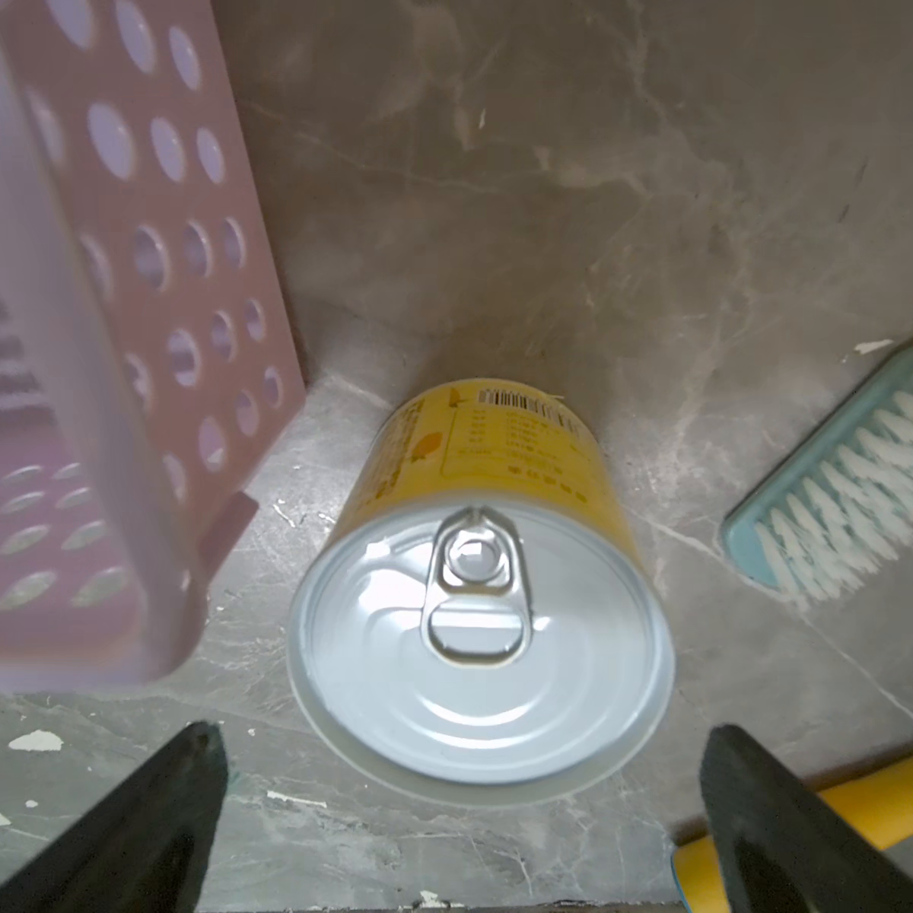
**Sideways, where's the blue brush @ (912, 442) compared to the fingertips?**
right 11.5 centimeters

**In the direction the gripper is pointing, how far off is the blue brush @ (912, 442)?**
5.5 centimeters

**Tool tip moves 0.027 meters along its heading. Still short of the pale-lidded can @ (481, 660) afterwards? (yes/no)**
no

